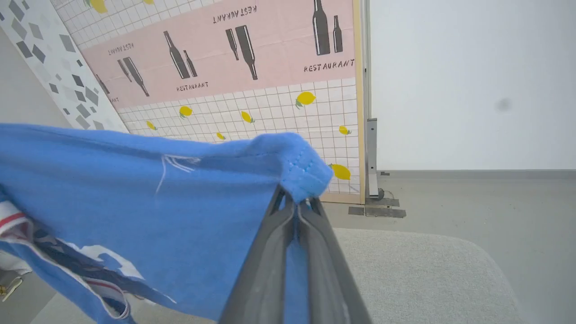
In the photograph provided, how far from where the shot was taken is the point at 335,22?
676 mm

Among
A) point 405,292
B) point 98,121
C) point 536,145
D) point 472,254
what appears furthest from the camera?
point 98,121

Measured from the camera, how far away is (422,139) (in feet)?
3.264

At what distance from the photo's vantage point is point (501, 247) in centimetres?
75.4

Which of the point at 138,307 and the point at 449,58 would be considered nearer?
the point at 138,307

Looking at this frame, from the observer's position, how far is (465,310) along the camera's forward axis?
0.371m

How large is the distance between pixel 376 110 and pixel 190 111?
0.854 metres

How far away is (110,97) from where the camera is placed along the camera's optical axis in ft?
3.717

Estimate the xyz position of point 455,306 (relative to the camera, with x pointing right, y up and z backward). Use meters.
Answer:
(0.293, -0.257, -0.379)

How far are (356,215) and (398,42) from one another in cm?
72.7

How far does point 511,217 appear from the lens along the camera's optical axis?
2.744 feet

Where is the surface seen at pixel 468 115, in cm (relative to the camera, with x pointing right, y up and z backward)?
(72.6, 18.4, -88.4)

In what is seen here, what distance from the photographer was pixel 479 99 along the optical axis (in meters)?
0.841

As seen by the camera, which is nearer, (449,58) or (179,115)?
(449,58)

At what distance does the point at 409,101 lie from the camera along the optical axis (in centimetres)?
91.8

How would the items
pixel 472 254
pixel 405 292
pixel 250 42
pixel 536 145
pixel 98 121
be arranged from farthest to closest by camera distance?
pixel 98 121
pixel 536 145
pixel 250 42
pixel 472 254
pixel 405 292

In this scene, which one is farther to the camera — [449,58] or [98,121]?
[98,121]

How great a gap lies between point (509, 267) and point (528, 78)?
661 mm

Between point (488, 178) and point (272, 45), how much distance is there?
1.113 meters

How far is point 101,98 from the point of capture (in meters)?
1.150

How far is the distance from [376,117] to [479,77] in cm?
38.2

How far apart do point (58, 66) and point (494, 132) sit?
6.892 feet

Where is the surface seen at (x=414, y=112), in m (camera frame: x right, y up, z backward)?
(0.531, 0.204, -0.938)
